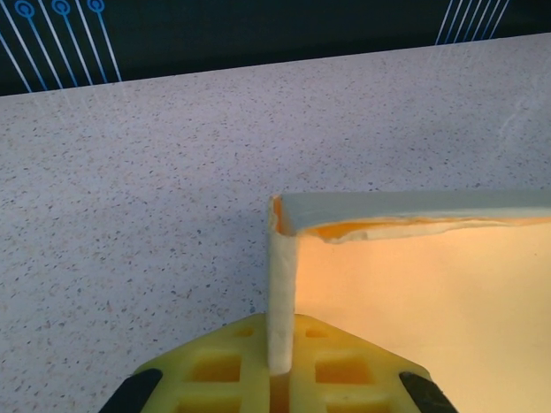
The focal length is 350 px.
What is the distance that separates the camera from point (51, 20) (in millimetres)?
395

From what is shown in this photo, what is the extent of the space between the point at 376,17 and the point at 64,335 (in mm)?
552

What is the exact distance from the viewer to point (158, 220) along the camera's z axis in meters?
0.299

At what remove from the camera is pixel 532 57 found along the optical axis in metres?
0.532

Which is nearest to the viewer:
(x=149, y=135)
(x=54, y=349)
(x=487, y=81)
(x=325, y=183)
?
(x=54, y=349)

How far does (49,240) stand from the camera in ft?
0.926

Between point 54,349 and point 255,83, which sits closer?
point 54,349

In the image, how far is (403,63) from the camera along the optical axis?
0.505m

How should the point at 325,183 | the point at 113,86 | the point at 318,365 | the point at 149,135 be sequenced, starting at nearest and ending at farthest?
the point at 318,365 → the point at 325,183 → the point at 149,135 → the point at 113,86

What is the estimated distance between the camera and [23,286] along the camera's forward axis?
255 mm

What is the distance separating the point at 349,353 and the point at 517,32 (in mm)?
757

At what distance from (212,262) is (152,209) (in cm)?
8.1

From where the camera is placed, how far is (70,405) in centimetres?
20.6

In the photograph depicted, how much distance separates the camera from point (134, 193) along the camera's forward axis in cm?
31.9

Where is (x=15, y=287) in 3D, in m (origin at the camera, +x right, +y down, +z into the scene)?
(-0.194, 0.061, 0.254)

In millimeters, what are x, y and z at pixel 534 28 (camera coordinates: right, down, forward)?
(463, -317, 611)

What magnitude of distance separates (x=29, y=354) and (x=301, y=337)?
23.4cm

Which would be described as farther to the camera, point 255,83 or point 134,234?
point 255,83

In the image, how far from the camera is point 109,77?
45.7cm

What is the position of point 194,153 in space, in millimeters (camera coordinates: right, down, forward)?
(-84, -55, 358)

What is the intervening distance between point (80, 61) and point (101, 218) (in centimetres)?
25.6

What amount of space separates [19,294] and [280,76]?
0.378m

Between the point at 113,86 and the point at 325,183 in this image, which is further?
the point at 113,86
